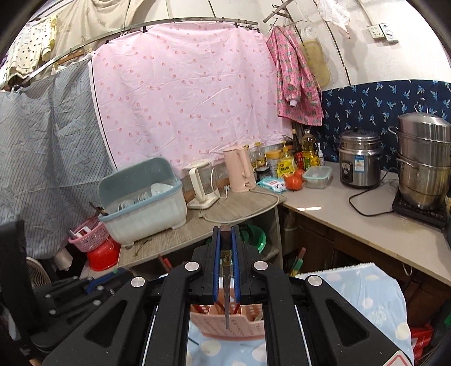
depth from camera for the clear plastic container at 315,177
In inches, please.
Approximately 31.9 inches.
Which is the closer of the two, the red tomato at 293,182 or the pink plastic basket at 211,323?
The pink plastic basket, it seems.
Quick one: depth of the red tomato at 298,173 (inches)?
The camera is 35.8 inches from the red tomato at 298,173.
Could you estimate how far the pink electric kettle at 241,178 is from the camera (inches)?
The camera is 37.2 inches from the pink electric kettle at 241,178.
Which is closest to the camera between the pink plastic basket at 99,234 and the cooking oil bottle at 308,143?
Looks like the pink plastic basket.
